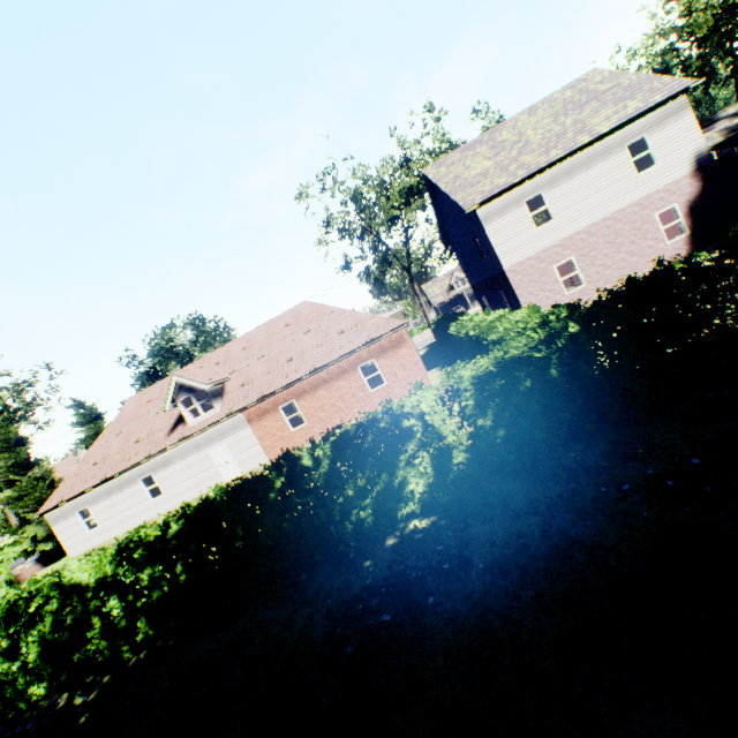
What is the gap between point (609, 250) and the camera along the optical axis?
58.6ft

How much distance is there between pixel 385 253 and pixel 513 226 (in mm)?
16769

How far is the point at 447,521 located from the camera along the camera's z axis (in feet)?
21.8

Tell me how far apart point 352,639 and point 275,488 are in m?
2.85

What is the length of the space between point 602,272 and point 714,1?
82.8ft

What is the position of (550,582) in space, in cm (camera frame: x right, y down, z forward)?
(216, 255, 439)

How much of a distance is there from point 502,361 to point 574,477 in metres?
2.24

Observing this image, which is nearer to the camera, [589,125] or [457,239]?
[589,125]

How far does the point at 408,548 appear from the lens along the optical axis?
21.3 ft

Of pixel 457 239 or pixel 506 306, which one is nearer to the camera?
pixel 506 306

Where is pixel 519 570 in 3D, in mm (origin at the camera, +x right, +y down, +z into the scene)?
(1959, 2620, 4805)

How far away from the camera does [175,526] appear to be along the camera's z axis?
7113mm

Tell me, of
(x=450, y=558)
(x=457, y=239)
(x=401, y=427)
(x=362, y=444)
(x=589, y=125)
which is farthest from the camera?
(x=457, y=239)

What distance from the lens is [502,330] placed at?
32.0 ft

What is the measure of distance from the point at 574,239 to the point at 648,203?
11.7 ft

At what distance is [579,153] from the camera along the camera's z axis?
17.4 metres

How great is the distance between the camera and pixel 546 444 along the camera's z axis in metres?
6.56

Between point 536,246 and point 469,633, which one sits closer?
point 469,633

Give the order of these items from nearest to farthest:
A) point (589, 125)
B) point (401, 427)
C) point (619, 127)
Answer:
point (401, 427) → point (619, 127) → point (589, 125)

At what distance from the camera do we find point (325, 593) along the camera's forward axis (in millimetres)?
6438

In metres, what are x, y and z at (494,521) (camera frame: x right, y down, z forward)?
(2.04, 2.49, 6.00)

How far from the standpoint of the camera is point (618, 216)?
17609mm

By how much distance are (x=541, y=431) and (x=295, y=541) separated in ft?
16.5
